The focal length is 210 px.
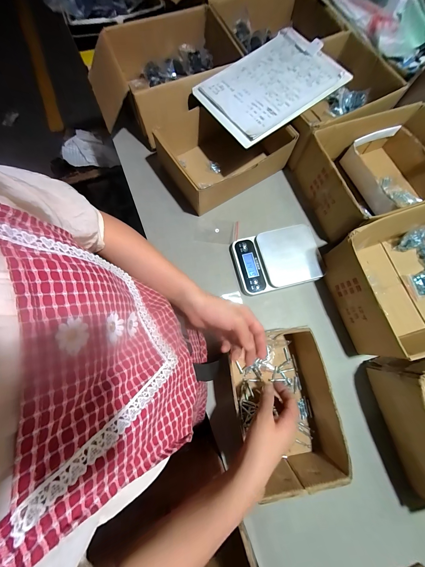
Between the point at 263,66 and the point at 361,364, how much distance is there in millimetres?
748

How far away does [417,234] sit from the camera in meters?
0.49

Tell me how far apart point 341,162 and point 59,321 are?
75.2cm

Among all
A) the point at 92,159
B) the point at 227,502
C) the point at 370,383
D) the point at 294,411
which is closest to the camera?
the point at 227,502

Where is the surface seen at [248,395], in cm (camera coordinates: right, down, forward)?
(7.6, 23.8, 44.2)

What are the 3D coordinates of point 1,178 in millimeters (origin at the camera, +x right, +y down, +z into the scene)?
(-182, -91, 180)

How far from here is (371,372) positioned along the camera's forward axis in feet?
1.44

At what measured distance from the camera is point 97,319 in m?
0.20

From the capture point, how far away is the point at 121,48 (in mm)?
571

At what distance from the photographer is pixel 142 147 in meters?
0.59

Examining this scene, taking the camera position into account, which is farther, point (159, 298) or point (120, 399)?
point (159, 298)

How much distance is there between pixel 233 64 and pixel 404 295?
706mm

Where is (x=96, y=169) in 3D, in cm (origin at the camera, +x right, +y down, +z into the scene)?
(-50.4, -49.2, 89.7)

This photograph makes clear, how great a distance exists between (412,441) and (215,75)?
0.90 m

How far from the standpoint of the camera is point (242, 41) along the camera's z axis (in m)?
0.63

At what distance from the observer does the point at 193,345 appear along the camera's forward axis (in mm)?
370

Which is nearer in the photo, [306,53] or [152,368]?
[152,368]

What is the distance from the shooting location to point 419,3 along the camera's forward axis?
1.891 feet

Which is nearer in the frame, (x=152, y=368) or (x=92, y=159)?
(x=152, y=368)

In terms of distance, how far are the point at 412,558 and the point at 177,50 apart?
132.2cm

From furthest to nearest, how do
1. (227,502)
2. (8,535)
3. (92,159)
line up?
1. (92,159)
2. (227,502)
3. (8,535)

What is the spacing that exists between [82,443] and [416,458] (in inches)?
22.80

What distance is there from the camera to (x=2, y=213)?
0.16 metres
